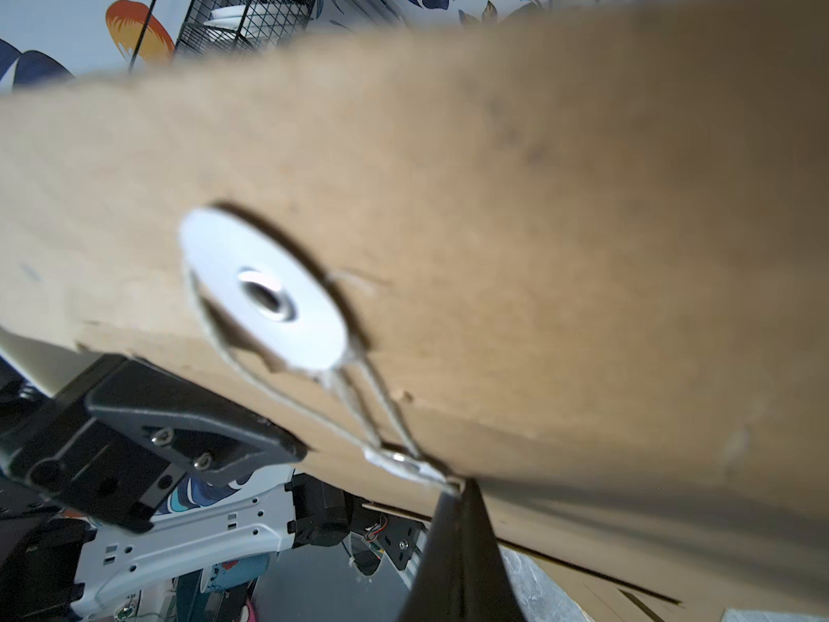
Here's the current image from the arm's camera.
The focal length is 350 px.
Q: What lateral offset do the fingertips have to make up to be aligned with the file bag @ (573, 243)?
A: right: 10 mm
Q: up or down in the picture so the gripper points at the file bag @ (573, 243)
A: up
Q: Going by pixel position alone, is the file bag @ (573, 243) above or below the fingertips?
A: above
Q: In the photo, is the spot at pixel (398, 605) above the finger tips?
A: no
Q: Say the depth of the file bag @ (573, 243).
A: 33 mm
